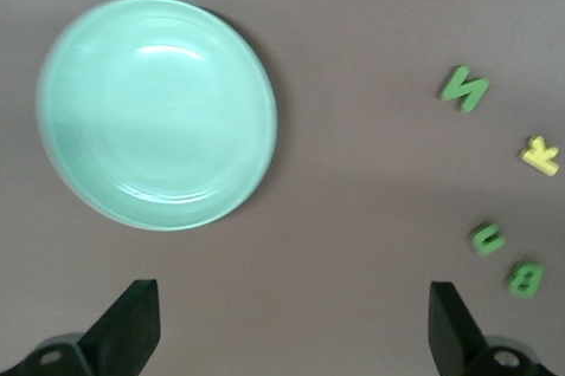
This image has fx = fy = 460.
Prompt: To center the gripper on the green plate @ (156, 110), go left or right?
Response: left

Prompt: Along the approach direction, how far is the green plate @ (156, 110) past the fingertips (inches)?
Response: 9.6

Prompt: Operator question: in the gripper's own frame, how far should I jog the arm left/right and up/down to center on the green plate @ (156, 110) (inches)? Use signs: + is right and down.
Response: [-5.3, -2.4]

